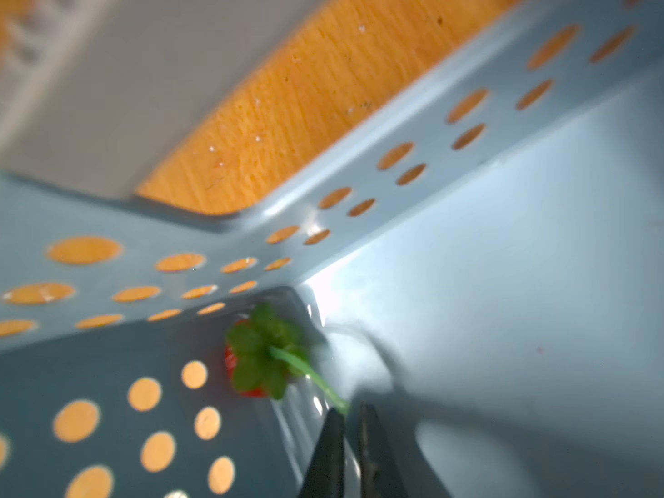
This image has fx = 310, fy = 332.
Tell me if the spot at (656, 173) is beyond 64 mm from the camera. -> yes
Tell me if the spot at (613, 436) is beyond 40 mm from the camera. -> yes
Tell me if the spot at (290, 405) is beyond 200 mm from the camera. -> no
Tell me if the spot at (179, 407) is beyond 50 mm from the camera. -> yes
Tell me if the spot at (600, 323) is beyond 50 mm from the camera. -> yes
